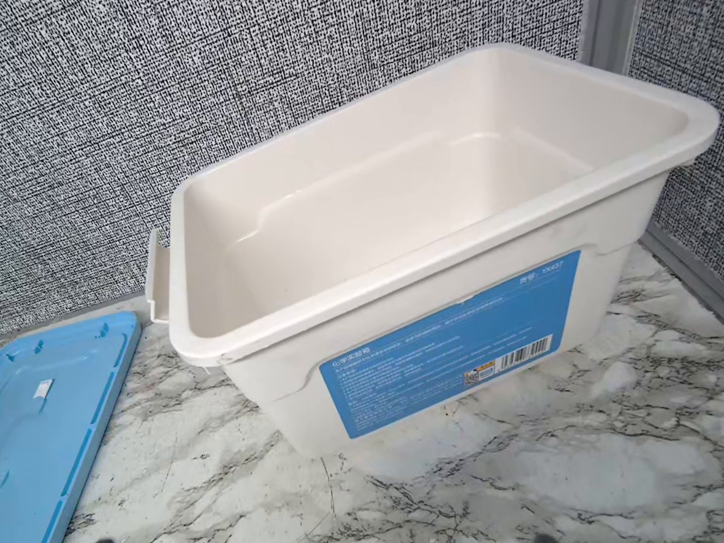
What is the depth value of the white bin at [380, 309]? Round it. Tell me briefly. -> The camera is separated from the white bin at [380, 309] by 0.24 metres.
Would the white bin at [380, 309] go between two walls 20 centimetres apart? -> nope
